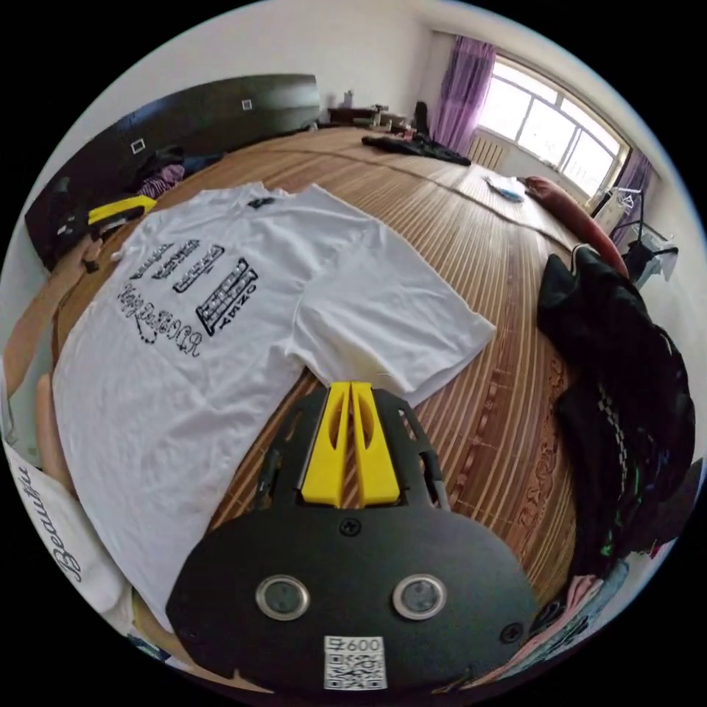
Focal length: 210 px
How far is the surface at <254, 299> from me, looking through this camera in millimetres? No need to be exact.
322
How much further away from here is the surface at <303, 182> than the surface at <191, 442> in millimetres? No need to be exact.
295
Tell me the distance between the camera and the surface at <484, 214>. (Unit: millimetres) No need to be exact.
521
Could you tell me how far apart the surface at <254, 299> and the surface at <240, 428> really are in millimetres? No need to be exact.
213
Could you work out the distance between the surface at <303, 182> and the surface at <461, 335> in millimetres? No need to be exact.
677
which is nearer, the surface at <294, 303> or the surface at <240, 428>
surface at <240, 428>
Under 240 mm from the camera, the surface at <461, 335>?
no
